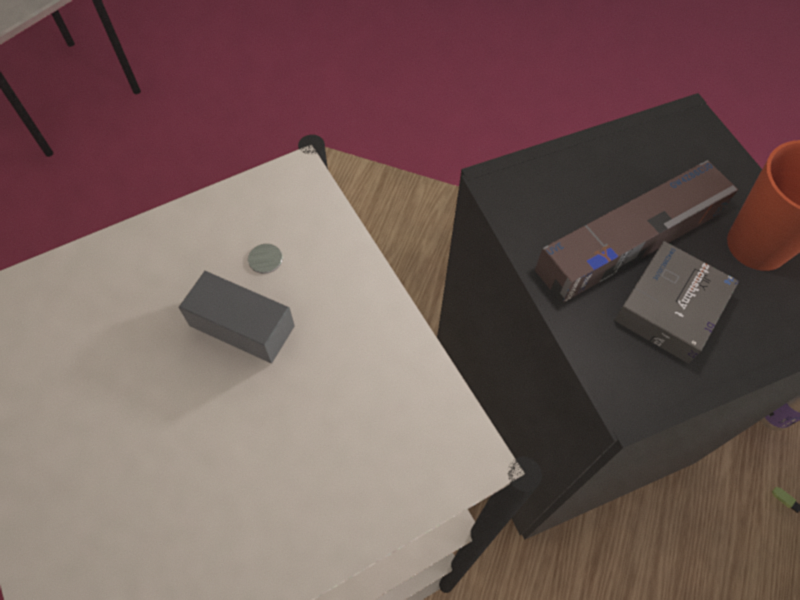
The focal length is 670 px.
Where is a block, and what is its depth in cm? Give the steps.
Location: (237, 316)
Opposite edges: (188, 293), (286, 338)
Apparent size = √((286 - 188)² + (338 - 293)²) = 108 px
Physical size ≈ 6.6 cm
Distance from the camera = focal length · physical size / apparent size = 670 · 6.6 / 108 = 40.9 cm
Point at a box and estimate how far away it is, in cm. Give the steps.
Location: (677, 302)
Opposite edges: (653, 342), (700, 261)
Apparent size = √((700 - 653)² + (342 - 261)²) = 94 px
Physical size ≈ 8.8 cm
Distance from the camera = focal length · physical size / apparent size = 670 · 8.8 / 94 = 62.7 cm
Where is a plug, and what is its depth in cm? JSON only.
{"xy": [786, 499], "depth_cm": 98.1}
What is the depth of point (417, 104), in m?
2.412
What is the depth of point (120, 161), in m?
2.268
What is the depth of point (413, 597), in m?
0.916
